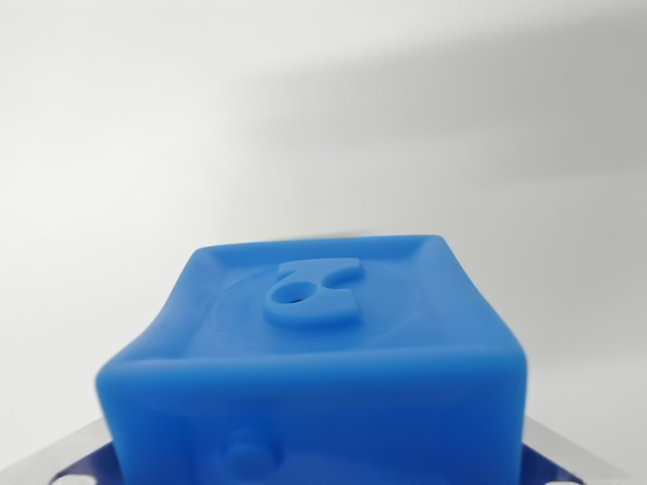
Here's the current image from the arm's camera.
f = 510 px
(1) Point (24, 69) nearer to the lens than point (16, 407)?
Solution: yes
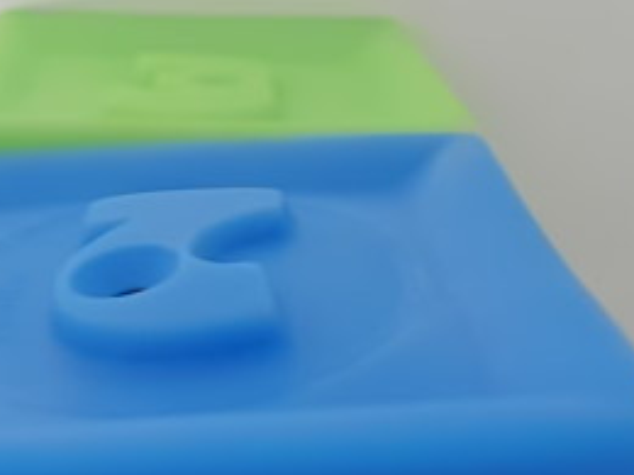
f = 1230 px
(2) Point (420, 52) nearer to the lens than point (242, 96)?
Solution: no
